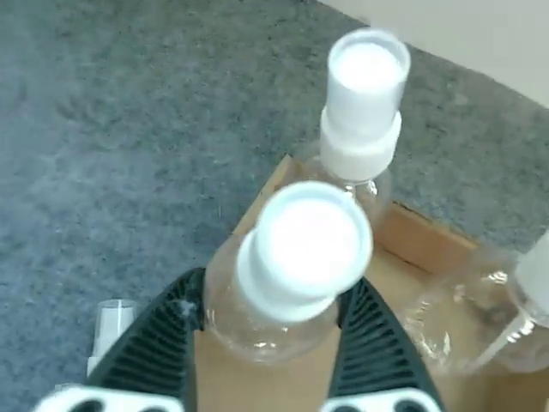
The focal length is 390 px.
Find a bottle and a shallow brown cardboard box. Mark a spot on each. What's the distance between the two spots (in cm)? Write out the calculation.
Bottle: pixel (369, 60), depth ≈ 8.6 cm
Shallow brown cardboard box: pixel (416, 248), depth ≈ 20.8 cm
Difference in the image plane ≈ 7.6 cm
Depth difference = 20.8 − 8.6 = 12.2 cm
Distance = √(difference in the image plane² + depth difference²) = √(7.6² + 12.2²) = 14.4 cm
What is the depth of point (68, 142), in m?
0.236
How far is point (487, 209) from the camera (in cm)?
24.9
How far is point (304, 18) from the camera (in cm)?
31.4
